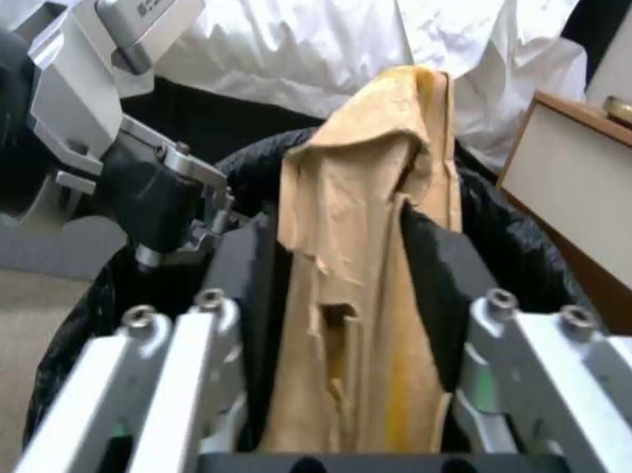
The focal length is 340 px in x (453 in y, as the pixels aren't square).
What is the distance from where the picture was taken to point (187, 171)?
0.153 meters

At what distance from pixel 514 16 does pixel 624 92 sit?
0.527 m

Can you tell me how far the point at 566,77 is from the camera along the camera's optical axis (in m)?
0.857

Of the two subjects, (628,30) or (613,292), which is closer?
(613,292)

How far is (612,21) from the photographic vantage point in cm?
85.6

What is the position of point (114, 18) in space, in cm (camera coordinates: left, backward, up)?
(8.6, -14.2, 7.0)

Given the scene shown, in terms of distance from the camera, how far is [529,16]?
74.3 centimetres

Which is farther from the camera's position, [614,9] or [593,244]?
[614,9]

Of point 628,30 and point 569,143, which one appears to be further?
point 628,30

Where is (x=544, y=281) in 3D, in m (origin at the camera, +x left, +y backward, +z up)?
(-0.129, -0.192, -0.019)

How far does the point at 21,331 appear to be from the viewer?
1.740 ft

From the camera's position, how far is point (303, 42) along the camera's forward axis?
0.520 m

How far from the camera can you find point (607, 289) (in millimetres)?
605

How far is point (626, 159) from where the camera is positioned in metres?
0.561

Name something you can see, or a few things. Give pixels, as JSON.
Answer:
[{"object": "crumpled tan paper", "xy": [367, 260]}]

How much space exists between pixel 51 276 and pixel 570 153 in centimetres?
97.9

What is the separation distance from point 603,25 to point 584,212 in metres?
0.504

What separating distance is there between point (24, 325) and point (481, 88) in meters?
0.821
